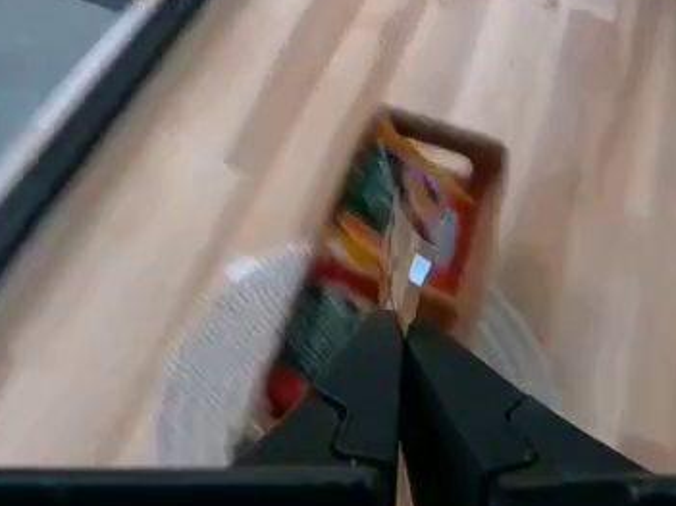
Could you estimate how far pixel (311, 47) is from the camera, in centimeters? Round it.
Estimated at 42 centimeters.
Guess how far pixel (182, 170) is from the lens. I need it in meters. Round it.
Its depth is about 0.37 meters.
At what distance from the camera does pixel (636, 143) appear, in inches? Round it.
About 16 inches from the camera.
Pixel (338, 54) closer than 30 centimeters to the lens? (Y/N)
N
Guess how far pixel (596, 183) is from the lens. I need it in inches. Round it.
Somewhere near 15 inches.
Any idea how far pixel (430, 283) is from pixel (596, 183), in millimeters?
Roughly 162 millimeters in a straight line.
